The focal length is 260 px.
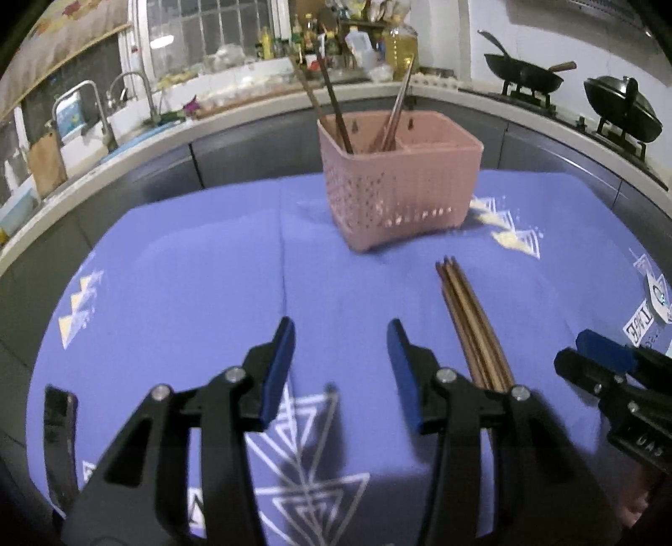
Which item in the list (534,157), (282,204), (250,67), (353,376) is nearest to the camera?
(353,376)

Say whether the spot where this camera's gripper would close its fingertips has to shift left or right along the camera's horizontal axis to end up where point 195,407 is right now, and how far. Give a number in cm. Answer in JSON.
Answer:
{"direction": "left", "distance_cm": 4.7}

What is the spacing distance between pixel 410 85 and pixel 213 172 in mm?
743

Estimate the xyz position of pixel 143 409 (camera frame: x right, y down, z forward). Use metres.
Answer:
(-0.061, 0.044, 0.053)

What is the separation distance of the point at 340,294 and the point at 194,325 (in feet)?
0.461

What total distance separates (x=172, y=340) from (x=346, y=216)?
205mm

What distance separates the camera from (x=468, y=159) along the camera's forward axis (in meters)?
0.230

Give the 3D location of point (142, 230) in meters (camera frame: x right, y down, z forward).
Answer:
(-0.336, -0.060, 0.342)

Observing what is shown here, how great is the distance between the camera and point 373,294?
0.230 metres

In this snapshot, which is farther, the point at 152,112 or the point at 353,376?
the point at 152,112

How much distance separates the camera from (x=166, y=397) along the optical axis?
0.199ft

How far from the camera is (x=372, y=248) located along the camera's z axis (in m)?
0.273

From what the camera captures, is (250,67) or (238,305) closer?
(238,305)

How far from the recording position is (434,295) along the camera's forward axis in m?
0.224

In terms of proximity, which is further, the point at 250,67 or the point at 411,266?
the point at 250,67

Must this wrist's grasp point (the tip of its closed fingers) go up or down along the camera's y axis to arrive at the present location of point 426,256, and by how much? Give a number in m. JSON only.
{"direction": "up", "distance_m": 0.045}

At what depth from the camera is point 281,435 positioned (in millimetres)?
146

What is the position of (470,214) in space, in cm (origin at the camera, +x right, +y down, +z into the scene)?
(17.7, -7.0, 31.7)

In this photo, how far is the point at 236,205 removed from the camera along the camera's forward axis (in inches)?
14.15

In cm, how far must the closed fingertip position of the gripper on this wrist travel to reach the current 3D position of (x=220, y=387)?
7.2

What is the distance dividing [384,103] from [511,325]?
0.818 meters

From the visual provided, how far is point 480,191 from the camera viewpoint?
14.46 inches

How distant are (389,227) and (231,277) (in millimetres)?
170

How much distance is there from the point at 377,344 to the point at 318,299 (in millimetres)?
66

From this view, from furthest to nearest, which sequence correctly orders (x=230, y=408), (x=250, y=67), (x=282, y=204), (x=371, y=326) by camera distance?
(x=250, y=67), (x=282, y=204), (x=371, y=326), (x=230, y=408)

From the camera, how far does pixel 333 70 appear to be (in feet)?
2.467

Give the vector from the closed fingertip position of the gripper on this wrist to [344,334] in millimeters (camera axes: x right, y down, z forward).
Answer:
(4, 20, 72)
